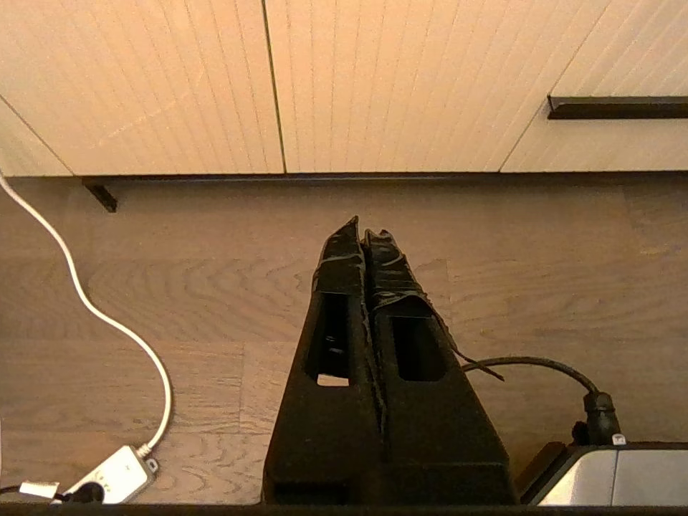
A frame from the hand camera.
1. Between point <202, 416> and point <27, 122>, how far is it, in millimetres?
Roughly 475 mm in a straight line.
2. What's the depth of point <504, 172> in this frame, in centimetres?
Somewhere near 72.6 cm.
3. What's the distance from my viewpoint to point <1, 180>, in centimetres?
60.6 cm from the camera.
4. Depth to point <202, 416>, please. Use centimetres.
I'd say 70.6 cm.
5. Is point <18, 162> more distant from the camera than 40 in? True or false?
False.
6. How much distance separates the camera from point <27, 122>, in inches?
It's roughly 22.2 in from the lens.
